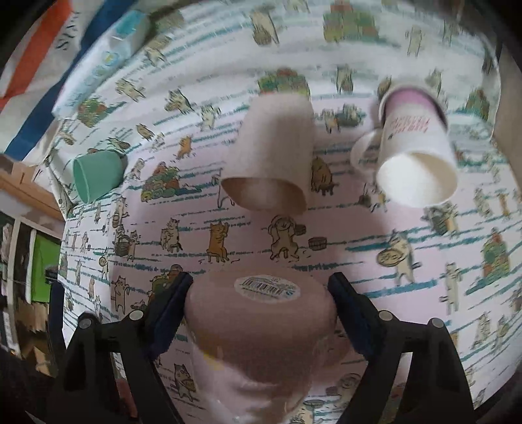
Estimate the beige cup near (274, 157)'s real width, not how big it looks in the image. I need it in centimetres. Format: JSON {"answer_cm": 7.0}
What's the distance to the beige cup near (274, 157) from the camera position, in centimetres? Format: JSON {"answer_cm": 13.9}
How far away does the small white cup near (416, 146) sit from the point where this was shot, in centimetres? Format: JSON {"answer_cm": 10.4}
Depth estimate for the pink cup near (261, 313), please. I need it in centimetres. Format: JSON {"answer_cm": 7.7}
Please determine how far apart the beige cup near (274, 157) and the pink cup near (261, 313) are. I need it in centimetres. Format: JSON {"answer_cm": 10.4}
